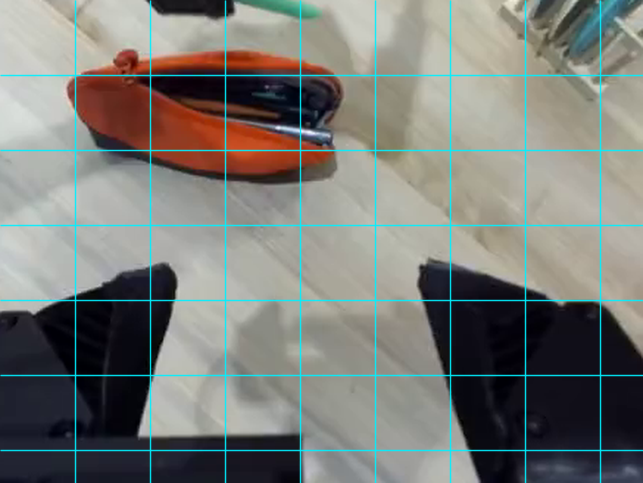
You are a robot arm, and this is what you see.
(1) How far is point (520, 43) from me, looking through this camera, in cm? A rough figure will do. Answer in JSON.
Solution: {"value_cm": 54}
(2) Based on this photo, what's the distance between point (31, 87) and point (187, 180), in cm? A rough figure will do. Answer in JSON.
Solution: {"value_cm": 17}
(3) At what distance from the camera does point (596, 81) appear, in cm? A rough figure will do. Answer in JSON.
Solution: {"value_cm": 52}
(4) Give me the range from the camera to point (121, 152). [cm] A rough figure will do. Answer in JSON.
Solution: {"value_cm": 49}
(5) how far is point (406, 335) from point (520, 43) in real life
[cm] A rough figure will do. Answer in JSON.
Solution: {"value_cm": 31}
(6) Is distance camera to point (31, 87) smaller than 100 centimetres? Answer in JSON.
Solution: {"value": true}
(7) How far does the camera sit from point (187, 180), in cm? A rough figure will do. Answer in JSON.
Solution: {"value_cm": 50}
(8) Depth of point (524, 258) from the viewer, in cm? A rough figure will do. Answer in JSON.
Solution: {"value_cm": 52}
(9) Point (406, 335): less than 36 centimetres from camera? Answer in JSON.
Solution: {"value": false}
